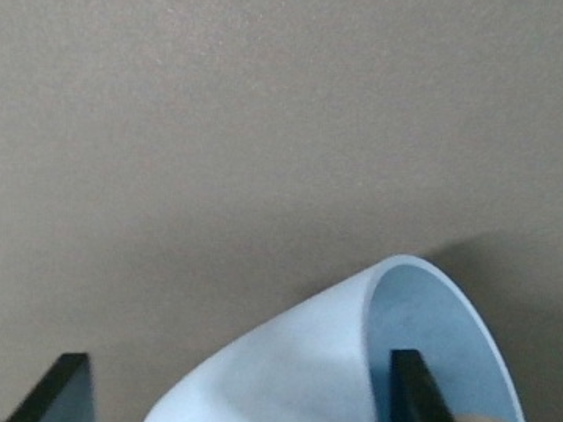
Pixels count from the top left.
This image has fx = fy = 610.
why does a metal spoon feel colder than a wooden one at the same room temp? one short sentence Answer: Metal conducts heat away from your hand faster than wood does.
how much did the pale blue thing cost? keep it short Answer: Can't tell from the photo.
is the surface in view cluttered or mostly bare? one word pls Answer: Bare
Depth to the spot at pixel <112, 320>, please. Answer in a sentence. Answer: By my estimate, the spot at pixel <112, 320> is 250 millimetres from the camera.
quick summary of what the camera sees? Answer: A pale blue cup-like object with a rounded rim sits at the bottom of the view between dark gripper fingertips, against a plain grey-brown surface.
